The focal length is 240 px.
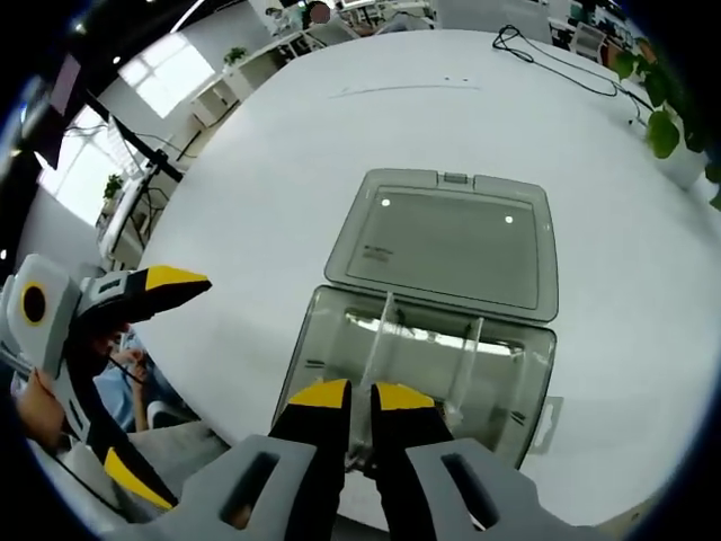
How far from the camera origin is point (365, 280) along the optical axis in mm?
169

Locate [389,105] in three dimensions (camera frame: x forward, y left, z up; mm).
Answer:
(300, -43, 265)

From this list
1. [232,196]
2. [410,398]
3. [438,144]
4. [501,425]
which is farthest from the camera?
[232,196]

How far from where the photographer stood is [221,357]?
0.228 meters

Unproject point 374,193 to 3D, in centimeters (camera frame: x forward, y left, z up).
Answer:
(20.3, -1.2, 7.3)

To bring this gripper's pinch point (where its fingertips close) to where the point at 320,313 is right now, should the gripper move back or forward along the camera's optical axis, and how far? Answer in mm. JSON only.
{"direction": "forward", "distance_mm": 41}

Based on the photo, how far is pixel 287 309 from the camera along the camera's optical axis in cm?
22.0

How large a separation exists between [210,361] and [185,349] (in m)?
0.068

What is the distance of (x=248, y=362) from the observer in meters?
0.214

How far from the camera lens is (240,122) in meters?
0.506

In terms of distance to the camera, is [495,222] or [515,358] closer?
[515,358]

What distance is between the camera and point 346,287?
0.538 ft

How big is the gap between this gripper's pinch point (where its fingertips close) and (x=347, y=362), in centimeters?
5.9

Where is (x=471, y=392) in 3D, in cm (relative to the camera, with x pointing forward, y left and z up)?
(14.3, -7.9, -8.4)

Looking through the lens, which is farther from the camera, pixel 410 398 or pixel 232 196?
pixel 232 196

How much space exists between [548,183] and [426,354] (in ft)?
0.696

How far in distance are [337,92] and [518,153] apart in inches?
14.40

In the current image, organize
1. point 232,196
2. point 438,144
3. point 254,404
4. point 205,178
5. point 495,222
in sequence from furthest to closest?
point 205,178 → point 232,196 → point 438,144 → point 254,404 → point 495,222

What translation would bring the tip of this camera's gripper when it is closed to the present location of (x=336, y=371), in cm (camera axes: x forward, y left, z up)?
(5.6, 2.4, -1.6)

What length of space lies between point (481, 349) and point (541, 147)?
9.75 inches

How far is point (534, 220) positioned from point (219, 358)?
342mm

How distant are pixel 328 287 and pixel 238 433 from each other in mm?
194

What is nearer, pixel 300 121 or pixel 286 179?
pixel 286 179

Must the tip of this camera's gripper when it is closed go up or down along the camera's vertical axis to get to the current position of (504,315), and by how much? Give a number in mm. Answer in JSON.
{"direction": "up", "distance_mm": 39}

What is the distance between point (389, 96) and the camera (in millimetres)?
312

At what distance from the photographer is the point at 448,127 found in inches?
9.59

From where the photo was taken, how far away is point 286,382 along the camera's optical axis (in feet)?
0.478
